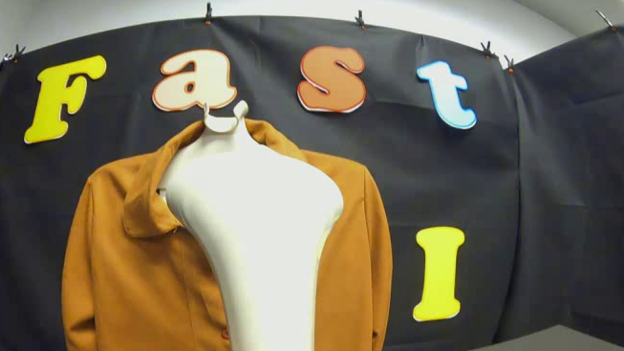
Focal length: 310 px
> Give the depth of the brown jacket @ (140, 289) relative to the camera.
29.2 centimetres
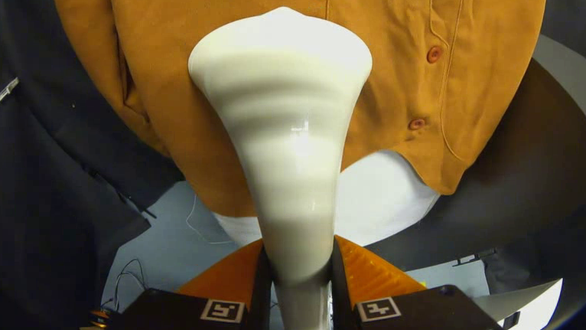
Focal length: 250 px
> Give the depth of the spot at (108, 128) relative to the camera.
60.5 centimetres
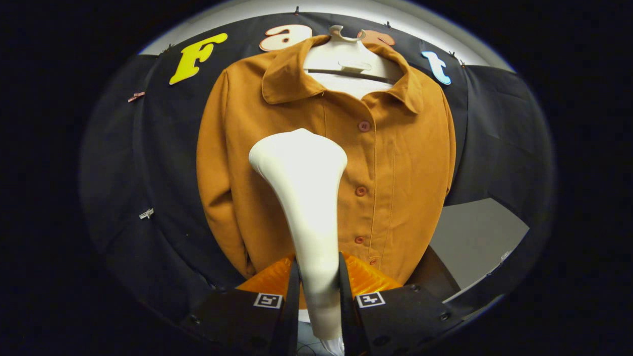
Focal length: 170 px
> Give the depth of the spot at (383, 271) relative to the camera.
27.3 centimetres
